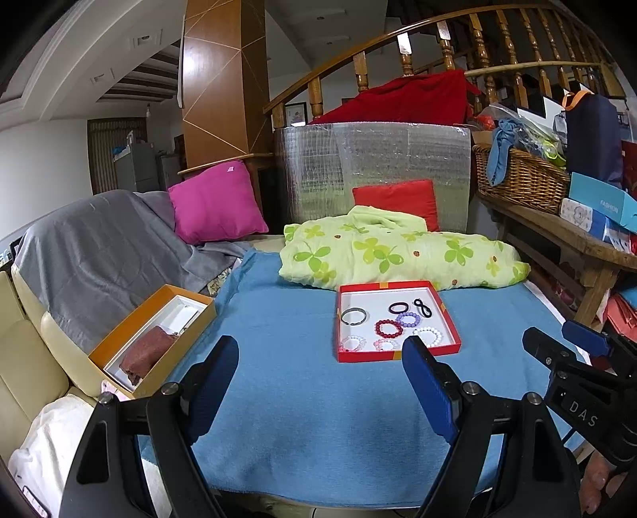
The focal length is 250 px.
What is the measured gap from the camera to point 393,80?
896 millimetres

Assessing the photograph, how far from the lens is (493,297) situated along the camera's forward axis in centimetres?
60.3

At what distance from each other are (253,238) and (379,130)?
80.3cm

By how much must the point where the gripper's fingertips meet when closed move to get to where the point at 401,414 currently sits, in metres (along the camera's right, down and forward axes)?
(0.142, 0.205, 0.221)

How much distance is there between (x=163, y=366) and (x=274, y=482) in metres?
0.35

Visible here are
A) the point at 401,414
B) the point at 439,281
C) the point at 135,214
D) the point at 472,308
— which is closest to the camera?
the point at 401,414

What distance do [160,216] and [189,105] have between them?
2.059ft

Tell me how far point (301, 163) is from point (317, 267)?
28.83 inches

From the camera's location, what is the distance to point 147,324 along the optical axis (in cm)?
54.0

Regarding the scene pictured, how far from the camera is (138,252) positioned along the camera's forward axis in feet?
2.21

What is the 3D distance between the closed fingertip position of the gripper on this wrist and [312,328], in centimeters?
46.7

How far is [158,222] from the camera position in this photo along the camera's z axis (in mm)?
789

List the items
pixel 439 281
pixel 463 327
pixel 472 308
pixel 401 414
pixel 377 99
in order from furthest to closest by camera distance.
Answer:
pixel 377 99
pixel 439 281
pixel 472 308
pixel 463 327
pixel 401 414

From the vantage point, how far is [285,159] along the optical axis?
3.864ft

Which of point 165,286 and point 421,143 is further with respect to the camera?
point 421,143

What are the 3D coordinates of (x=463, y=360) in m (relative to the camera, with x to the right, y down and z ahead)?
(0.304, 0.181, 0.425)

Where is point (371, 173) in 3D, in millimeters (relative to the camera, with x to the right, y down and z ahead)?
(271, -510, 1156)

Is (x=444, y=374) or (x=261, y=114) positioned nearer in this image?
(x=444, y=374)

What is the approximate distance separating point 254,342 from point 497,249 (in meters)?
0.80

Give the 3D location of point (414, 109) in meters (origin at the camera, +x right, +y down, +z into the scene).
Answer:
(0.482, -0.824, 0.954)

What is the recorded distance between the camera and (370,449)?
12.11 inches

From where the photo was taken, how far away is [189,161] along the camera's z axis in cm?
104.9

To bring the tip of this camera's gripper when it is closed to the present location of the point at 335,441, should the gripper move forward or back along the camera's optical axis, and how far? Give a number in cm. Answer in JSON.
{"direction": "forward", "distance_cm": 19.7}

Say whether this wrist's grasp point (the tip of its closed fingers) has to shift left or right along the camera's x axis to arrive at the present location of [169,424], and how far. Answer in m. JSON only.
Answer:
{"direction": "left", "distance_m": 0.047}

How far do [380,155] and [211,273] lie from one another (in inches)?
37.50

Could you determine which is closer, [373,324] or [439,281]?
[373,324]

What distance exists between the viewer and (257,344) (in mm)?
550
